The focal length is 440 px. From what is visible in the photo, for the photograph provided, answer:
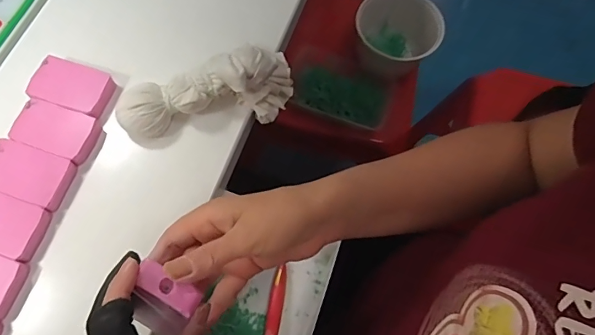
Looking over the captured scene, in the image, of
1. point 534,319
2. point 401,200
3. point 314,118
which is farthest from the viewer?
point 314,118

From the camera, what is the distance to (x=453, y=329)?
255 millimetres

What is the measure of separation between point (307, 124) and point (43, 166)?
42.9 centimetres

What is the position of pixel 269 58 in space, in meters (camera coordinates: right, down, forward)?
(-0.026, -0.100, 0.397)

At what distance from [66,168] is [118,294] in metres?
0.173

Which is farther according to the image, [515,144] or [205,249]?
[515,144]

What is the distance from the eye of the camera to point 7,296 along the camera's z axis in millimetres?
334

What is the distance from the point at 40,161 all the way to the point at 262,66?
21.3cm

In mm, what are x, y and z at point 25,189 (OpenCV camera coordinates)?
(-233, 19, 358)

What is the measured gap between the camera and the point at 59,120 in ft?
1.258

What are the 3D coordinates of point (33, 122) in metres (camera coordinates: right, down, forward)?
(-0.241, -0.041, 0.380)

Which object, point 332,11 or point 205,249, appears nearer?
point 205,249

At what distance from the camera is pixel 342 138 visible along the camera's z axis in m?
0.720

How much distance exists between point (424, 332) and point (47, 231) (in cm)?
30.7

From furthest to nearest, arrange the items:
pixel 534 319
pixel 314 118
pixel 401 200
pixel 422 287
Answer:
pixel 314 118 > pixel 422 287 > pixel 401 200 > pixel 534 319

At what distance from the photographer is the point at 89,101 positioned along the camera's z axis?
39.2 cm

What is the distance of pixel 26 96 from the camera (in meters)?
0.390

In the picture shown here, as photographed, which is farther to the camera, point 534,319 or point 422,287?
point 422,287

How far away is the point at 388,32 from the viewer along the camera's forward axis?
0.776 m

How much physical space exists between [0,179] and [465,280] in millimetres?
367

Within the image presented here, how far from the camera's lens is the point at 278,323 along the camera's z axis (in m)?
0.449

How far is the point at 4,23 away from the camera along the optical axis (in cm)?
42.4
